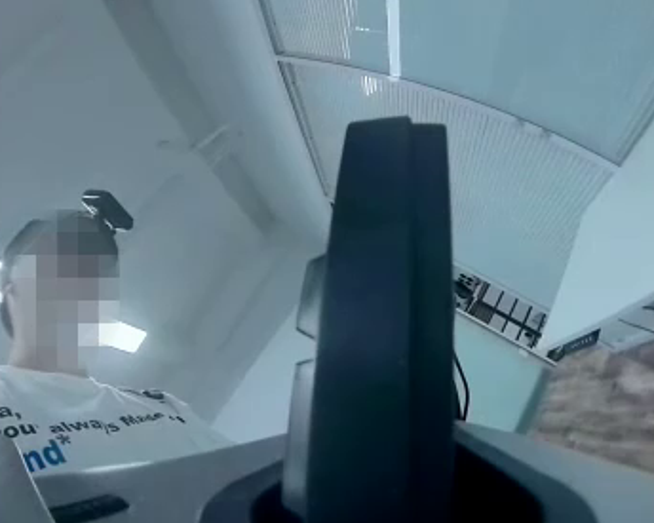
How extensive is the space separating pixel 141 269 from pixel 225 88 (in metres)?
1.61

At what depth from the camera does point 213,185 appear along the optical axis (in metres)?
2.65

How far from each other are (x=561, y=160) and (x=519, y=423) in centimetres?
211.2

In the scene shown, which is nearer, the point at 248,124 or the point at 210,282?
the point at 248,124

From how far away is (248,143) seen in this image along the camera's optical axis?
239.7 centimetres

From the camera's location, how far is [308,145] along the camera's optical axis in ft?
5.96

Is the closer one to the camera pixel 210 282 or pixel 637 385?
pixel 637 385

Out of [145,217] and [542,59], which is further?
[145,217]

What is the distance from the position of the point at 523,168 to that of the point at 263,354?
113.01 inches

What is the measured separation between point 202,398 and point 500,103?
3695mm

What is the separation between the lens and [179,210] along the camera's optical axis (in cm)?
250.2

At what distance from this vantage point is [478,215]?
4.061 ft

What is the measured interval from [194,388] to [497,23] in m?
3.91

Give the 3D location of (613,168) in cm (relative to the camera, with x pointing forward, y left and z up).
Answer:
(59.7, -86.0, 31.9)

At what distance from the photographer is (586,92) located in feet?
1.77

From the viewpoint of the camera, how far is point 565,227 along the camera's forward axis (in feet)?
2.94

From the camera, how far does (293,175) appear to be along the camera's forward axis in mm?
2293

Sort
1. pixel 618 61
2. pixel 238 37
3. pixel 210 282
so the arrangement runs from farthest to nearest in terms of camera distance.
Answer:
pixel 210 282 → pixel 238 37 → pixel 618 61

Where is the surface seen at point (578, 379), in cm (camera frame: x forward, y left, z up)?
(137.6, -168.2, -80.8)

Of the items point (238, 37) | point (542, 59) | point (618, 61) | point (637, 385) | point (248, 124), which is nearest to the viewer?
point (618, 61)

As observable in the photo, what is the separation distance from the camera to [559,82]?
58.2cm

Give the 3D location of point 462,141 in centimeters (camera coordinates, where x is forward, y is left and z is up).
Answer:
(100.1, -51.0, 48.3)

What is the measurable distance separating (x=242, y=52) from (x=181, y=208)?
145.1 centimetres
